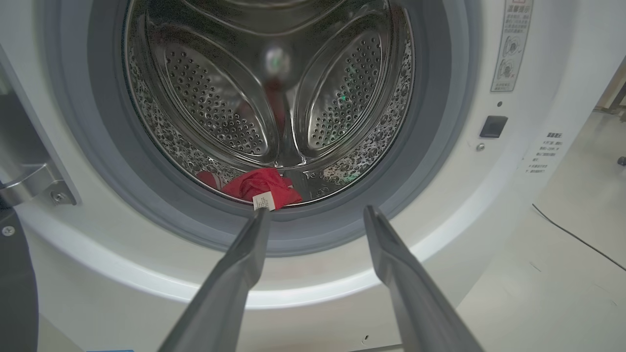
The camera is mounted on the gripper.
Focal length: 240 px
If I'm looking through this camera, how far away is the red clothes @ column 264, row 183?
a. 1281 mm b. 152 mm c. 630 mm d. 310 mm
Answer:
d. 310 mm
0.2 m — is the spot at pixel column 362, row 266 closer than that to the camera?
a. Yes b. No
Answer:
b. No
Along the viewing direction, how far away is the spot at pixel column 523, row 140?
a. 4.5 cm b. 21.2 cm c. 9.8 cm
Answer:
b. 21.2 cm
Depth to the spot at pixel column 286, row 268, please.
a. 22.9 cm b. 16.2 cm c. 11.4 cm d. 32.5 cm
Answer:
a. 22.9 cm
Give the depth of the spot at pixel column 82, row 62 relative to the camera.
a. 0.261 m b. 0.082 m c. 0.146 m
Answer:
c. 0.146 m
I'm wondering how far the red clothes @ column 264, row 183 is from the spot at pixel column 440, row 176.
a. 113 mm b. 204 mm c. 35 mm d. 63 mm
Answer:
b. 204 mm
